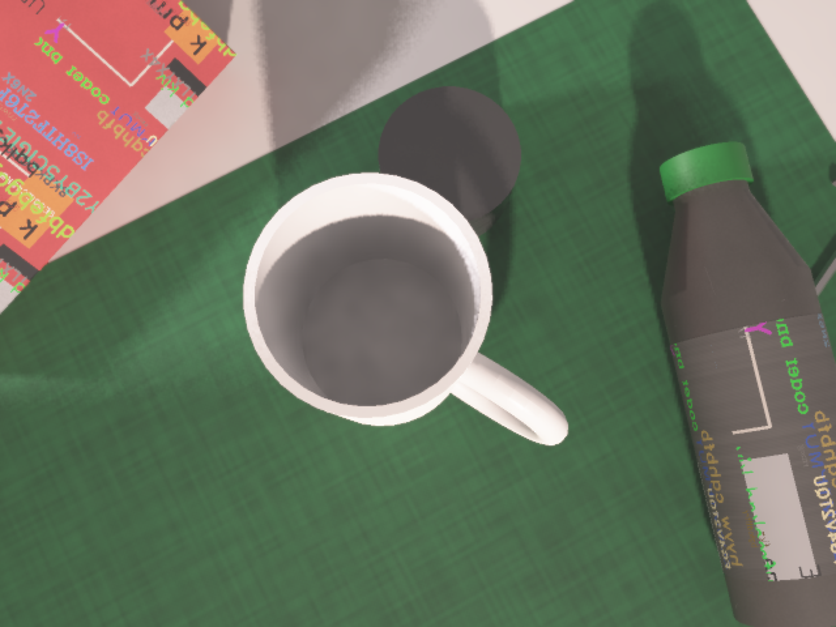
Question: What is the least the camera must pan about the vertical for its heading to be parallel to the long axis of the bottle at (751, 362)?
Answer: ~12°

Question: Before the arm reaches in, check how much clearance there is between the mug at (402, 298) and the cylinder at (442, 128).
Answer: ~0.8 centimeters

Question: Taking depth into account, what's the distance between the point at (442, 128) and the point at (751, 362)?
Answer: ~13.1 centimeters

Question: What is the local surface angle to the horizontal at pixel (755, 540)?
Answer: ~50°

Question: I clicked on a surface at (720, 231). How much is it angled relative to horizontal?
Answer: ~30°

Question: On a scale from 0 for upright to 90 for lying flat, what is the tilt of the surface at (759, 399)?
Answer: ~67°

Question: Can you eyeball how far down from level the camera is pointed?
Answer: ~81°

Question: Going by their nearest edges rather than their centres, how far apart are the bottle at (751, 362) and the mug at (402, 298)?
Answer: ~5.1 centimeters

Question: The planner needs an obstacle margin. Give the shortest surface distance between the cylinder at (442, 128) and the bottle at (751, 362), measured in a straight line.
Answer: ~5.1 centimeters

